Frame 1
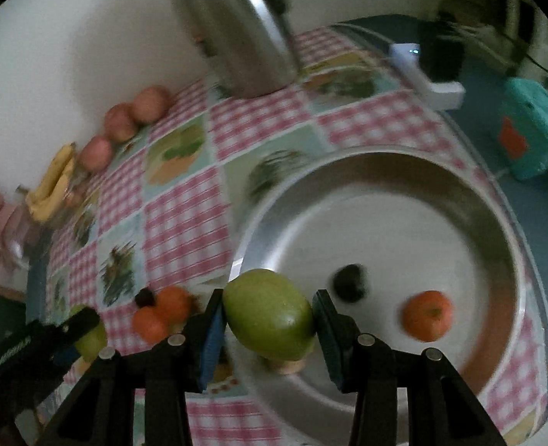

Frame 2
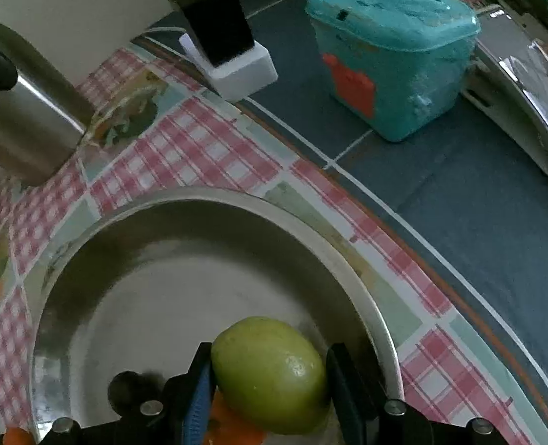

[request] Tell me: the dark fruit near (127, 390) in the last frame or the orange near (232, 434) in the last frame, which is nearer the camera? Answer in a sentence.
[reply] Depth-wise, of the dark fruit near (127, 390) in the last frame and the orange near (232, 434) in the last frame, the nearer is the orange.
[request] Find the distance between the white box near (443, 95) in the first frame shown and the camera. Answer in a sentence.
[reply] The distance between the lens and the white box near (443, 95) in the first frame shown is 0.180 meters.
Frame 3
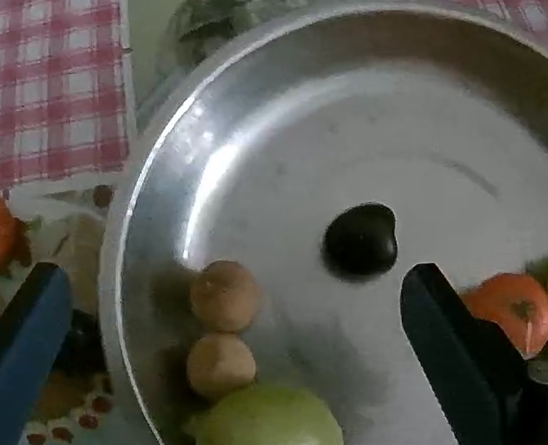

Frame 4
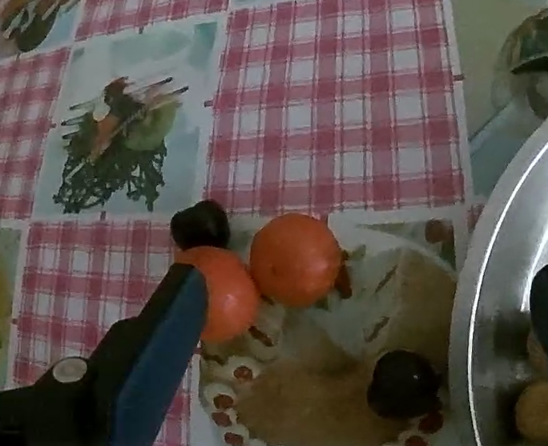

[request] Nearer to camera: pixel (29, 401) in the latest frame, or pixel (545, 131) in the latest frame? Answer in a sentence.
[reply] Of pixel (29, 401) in the latest frame and pixel (545, 131) in the latest frame, nearest the camera position is pixel (29, 401) in the latest frame.
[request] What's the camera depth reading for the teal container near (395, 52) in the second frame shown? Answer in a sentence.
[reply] The teal container near (395, 52) in the second frame shown has a depth from the camera of 0.115 meters.
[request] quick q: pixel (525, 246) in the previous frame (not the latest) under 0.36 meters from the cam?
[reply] Yes
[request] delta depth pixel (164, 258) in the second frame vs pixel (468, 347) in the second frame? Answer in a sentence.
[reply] Taking pixel (468, 347) in the second frame as the reference, pixel (164, 258) in the second frame is farther away by 0.057 meters.
